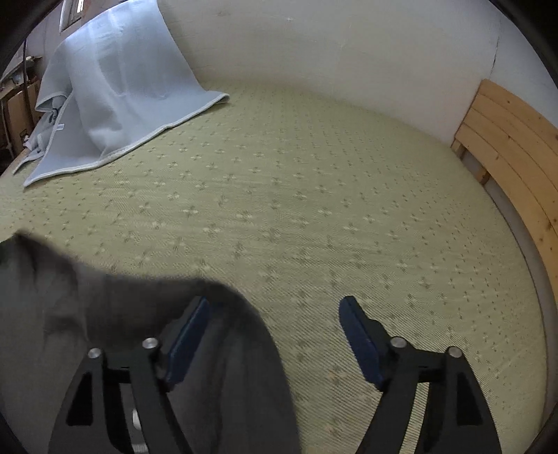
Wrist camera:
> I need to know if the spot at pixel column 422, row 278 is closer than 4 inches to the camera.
No
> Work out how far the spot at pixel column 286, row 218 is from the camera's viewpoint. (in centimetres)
Its depth is about 22.7 centimetres.
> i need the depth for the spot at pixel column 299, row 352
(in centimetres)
Close to 14.8 centimetres.
